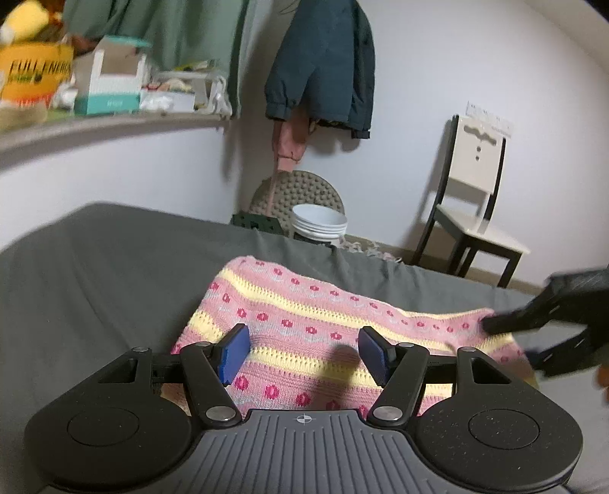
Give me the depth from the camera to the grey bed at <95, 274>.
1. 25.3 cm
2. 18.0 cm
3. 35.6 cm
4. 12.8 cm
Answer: 1
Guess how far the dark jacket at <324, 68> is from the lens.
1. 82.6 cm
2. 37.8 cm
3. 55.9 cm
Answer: 1
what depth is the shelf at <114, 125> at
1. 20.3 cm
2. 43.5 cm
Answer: 2
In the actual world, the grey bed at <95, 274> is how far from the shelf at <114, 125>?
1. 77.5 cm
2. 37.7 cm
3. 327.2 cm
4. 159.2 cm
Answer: 2
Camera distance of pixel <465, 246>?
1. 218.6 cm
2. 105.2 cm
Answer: 2
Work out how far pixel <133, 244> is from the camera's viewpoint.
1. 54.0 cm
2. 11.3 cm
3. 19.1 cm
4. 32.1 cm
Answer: 4
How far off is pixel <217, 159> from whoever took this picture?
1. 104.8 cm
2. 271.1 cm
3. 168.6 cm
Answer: 1
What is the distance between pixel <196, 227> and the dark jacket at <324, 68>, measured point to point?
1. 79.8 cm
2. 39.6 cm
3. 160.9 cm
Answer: 1
